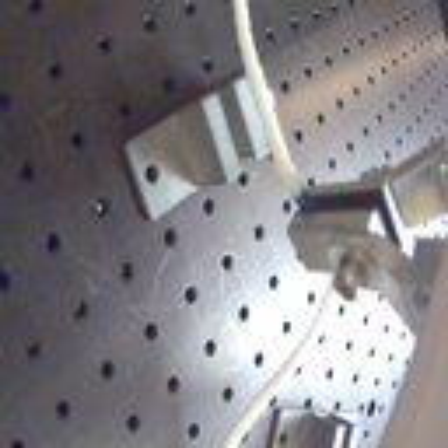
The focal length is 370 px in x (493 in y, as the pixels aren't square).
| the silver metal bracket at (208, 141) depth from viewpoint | 155 millimeters |
